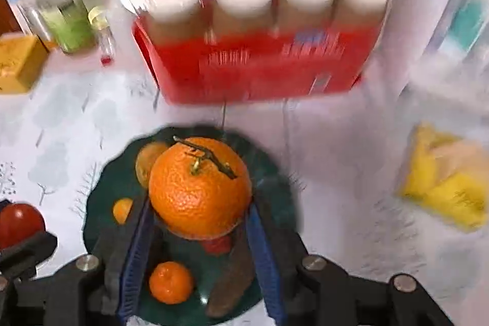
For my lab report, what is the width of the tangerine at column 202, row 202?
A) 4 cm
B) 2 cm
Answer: A)
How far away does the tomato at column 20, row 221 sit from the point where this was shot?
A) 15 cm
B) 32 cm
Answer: A)
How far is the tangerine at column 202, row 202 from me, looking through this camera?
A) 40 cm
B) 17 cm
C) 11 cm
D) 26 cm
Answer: C)
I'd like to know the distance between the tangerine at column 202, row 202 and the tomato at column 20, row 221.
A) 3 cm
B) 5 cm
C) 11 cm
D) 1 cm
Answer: C)
